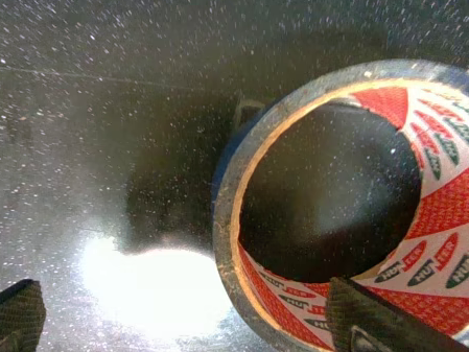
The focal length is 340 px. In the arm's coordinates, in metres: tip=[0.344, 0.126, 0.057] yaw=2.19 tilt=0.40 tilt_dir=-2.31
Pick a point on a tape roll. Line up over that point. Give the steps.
Tape roll: pixel (448, 276)
Going straight down, the gripper lands at: (197, 237)
Offset right in the image ≈ 0.083 m
Offset up in the image ≈ 0.000 m
Image right, in the arm's axes = (cos(yaw), sin(yaw)) = (cos(2.19), sin(2.19)) = (-0.580, 0.814)
Image up, in the arm's axes = (-sin(yaw), cos(yaw)) = (-0.814, -0.580)
Move = offset right · image right + offset up · image up = 0.083 · (-0.580, 0.814) + 0.000 · (-0.814, -0.580) = (-0.048, 0.068) m
New position = tip + move = (0.344, 0.126) + (-0.048, 0.068) = (0.296, 0.194) m
Distance to move = √((-0.048)² + 0.068²) = 0.083 m
Lined up before moving (within 0.02 m)? 0.083 ≥ 0.02, so no
